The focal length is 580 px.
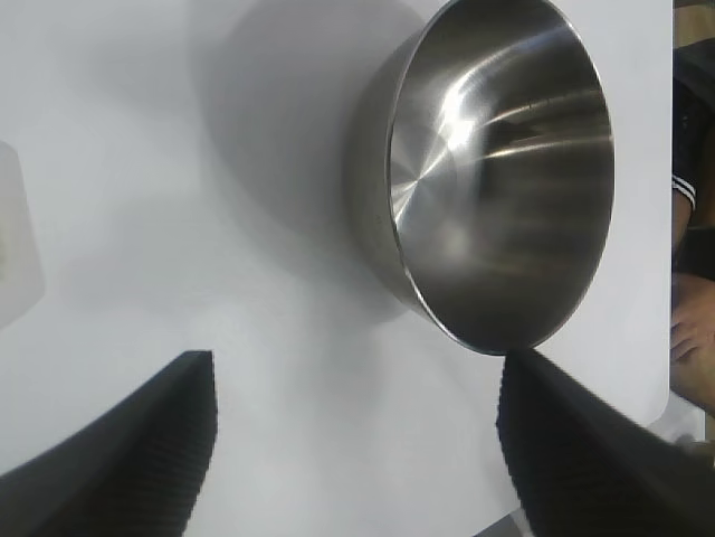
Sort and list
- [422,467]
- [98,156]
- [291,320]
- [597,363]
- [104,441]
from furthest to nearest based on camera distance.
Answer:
1. [597,363]
2. [422,467]
3. [291,320]
4. [98,156]
5. [104,441]

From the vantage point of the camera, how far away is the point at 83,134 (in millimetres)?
263

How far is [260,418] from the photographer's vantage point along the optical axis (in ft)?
1.17

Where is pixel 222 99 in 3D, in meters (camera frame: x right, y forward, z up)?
(-0.077, 0.301, 0.083)

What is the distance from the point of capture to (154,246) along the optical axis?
0.961 feet

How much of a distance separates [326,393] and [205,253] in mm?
130

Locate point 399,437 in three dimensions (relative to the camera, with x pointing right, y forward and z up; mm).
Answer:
(22, 432, -134)

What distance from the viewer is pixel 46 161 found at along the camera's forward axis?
257 mm

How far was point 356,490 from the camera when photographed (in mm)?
421

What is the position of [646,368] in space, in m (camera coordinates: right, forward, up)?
(0.314, 0.661, -0.125)

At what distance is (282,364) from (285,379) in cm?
1.1

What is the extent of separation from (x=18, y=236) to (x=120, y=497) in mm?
225

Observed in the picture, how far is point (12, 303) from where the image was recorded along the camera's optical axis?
262mm

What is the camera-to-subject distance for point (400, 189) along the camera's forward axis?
1.182ft

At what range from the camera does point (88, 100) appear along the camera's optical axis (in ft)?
0.86

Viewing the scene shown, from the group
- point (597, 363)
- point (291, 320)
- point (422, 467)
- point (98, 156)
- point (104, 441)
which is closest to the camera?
point (104, 441)

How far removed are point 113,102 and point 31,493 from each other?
9.29 inches

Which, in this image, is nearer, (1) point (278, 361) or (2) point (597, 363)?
(1) point (278, 361)

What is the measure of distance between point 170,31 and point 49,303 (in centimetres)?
14.1

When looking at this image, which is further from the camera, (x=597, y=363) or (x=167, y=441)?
(x=597, y=363)

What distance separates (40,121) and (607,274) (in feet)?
1.65

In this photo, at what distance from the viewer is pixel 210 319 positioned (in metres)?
0.32
